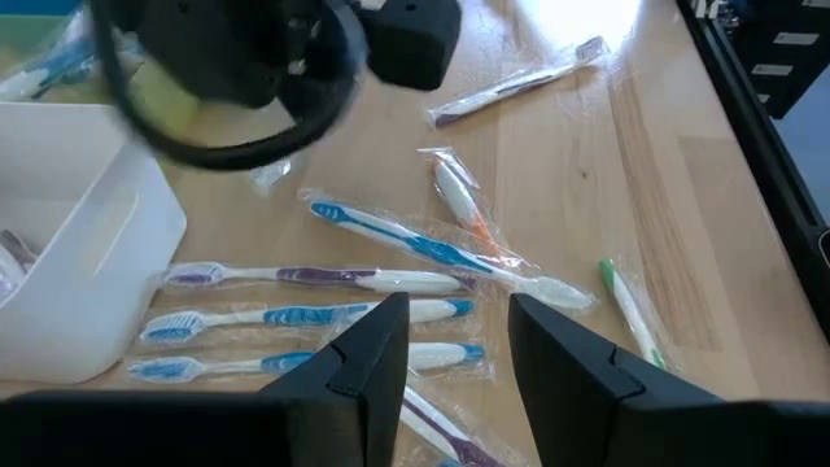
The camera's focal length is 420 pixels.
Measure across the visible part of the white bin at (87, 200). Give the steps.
True size: about 14.9 cm
Edges: (92, 105), (92, 376)
Size in the image = 376 - 105 = 271 px
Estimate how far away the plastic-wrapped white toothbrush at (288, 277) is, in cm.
25.4
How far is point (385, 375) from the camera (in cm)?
7.3
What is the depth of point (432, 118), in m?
0.35
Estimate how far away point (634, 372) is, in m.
0.07
